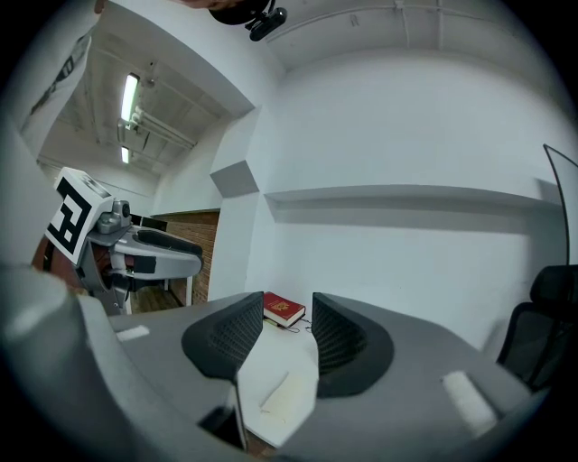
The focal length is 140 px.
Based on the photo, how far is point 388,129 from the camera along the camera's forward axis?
17.90 inches

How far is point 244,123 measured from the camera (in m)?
0.755

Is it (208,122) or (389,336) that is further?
(208,122)

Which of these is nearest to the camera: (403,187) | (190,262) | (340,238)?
(190,262)

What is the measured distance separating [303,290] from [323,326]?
27.18 inches

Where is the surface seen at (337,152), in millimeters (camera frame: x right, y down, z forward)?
(231, -364, 573)

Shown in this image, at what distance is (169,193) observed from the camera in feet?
7.236

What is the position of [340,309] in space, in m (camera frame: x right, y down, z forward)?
(0.029, 0.045, 0.067)

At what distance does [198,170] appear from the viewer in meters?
1.506

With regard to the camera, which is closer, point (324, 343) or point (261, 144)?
point (324, 343)

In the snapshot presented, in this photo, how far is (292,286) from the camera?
0.751 metres

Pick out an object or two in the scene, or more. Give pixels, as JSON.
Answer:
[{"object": "case", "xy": [287, 392]}]

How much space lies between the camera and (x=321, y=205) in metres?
0.732

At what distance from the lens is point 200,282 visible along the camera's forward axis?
1.298m

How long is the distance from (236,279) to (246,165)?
64.3 cm

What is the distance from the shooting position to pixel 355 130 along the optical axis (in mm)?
538

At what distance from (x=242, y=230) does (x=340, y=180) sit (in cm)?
58.4

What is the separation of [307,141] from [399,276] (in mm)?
818
